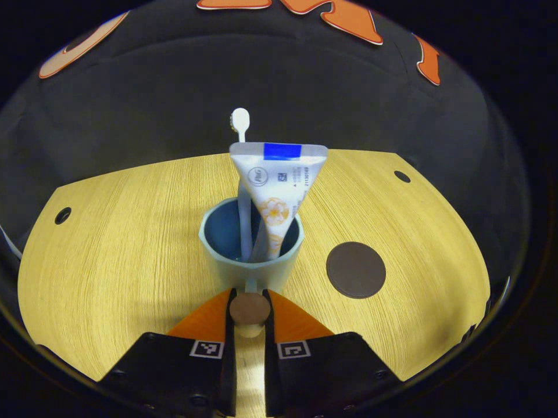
**I'm trying to figure out how much farther back the point at (197, 168) is than the point at (158, 256). Any idea? Round it.**
The point at (197, 168) is 16cm farther back.

**Between the point at (177, 189) and the point at (364, 313), how far is it? Round it.**
Roughly 41cm.

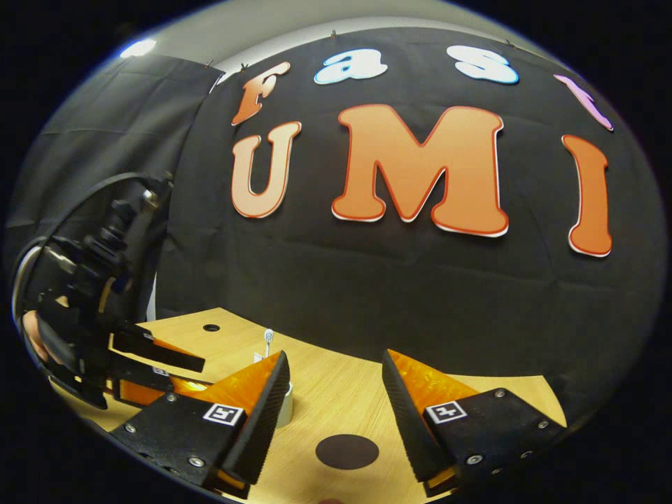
**I'm trying to figure out how much farther back the point at (235, 122) is than the point at (298, 281). Any idea? Round it.**
The point at (235, 122) is 11cm farther back.

**Between the point at (236, 327) and the point at (430, 355), how far is it? Round it.**
Roughly 53cm.

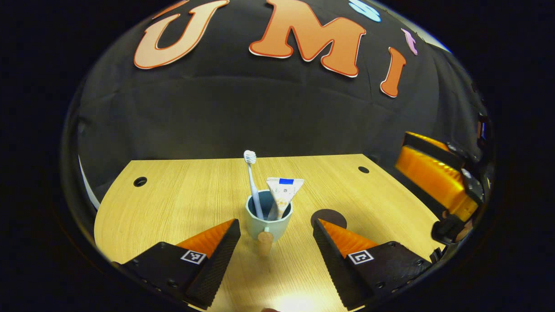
**Between the point at (174, 117) and the point at (339, 163), how far is it? Round it.**
Roughly 67cm.

